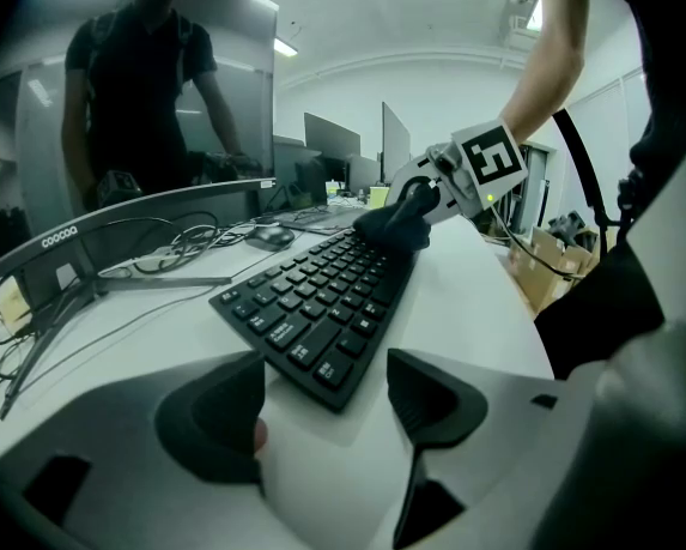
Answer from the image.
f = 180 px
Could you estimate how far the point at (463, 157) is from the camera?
The depth is 6.2 in.

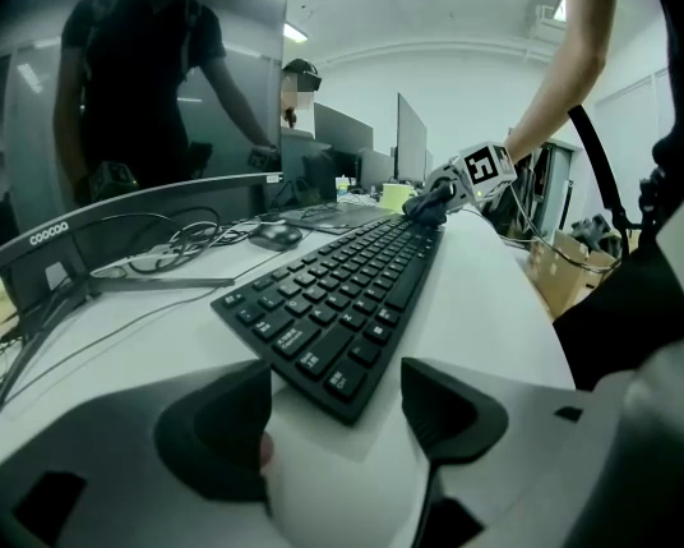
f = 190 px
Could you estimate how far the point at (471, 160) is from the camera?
The depth is 10.1 in.

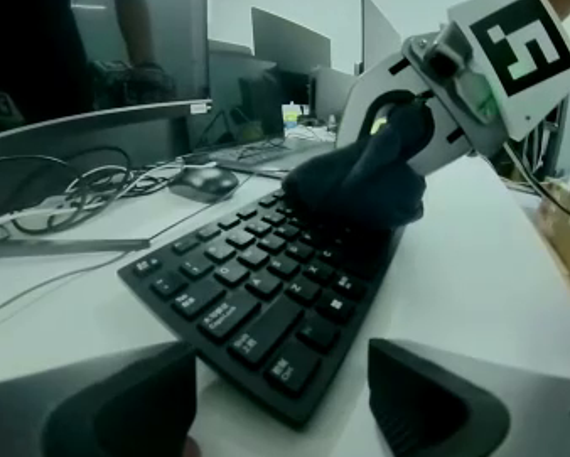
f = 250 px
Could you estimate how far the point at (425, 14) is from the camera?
The depth is 81.4 in.

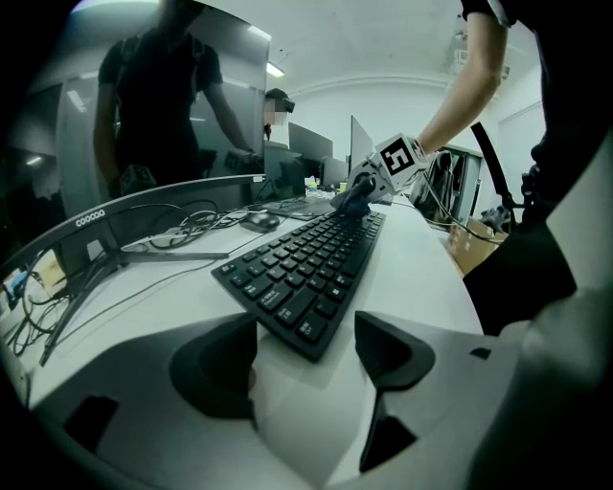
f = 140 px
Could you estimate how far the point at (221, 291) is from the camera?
The depth is 5.6 in.

